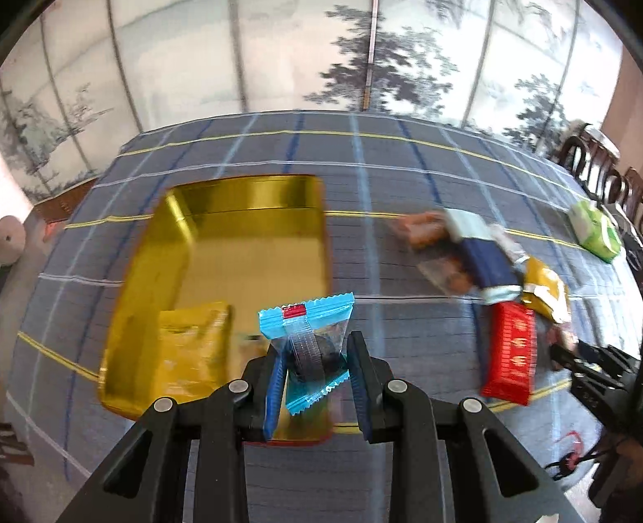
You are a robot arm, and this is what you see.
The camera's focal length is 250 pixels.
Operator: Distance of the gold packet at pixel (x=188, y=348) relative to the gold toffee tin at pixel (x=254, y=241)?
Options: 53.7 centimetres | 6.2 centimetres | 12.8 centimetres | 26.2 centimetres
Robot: 12.8 centimetres
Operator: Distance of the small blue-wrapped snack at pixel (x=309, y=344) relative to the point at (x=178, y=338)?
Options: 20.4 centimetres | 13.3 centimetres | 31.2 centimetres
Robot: 13.3 centimetres
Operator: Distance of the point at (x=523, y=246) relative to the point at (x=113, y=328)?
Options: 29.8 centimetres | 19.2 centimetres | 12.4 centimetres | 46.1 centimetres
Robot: 46.1 centimetres
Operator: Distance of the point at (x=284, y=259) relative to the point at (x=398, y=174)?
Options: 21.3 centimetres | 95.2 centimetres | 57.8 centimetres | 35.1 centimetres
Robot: 21.3 centimetres
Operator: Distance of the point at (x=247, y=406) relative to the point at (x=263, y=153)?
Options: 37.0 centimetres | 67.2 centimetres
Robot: 37.0 centimetres
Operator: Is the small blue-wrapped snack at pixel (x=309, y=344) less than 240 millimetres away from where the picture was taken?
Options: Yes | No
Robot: Yes
